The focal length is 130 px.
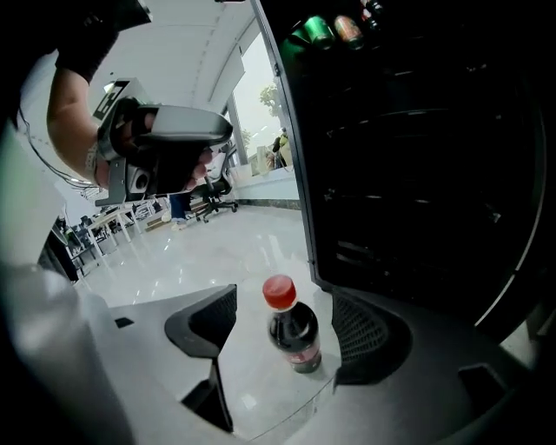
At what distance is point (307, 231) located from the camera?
0.29m

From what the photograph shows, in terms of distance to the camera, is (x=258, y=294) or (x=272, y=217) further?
(x=272, y=217)

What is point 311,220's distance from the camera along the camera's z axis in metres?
0.27

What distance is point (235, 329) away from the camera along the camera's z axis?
0.27 meters

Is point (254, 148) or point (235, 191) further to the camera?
point (235, 191)

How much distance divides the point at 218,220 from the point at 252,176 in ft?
2.25

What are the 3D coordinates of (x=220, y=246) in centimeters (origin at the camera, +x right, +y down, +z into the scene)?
(-39.0, 16.2, 80.7)

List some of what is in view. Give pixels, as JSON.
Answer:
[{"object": "small soda bottle", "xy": [294, 335]}, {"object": "open black fridge", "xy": [417, 157]}]

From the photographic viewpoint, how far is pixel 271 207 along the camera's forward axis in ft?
5.05

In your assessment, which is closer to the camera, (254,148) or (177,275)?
(177,275)

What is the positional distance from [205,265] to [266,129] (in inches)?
67.62

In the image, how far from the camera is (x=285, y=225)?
90.8 cm

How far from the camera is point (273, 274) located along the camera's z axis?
0.46 metres

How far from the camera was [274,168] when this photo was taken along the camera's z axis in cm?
121.5

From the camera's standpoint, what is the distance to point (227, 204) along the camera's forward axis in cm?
184.4

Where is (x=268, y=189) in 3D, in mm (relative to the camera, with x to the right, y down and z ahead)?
(-121, -356, 1436)

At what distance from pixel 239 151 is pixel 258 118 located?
70.5cm

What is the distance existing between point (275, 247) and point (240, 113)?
7.528ft
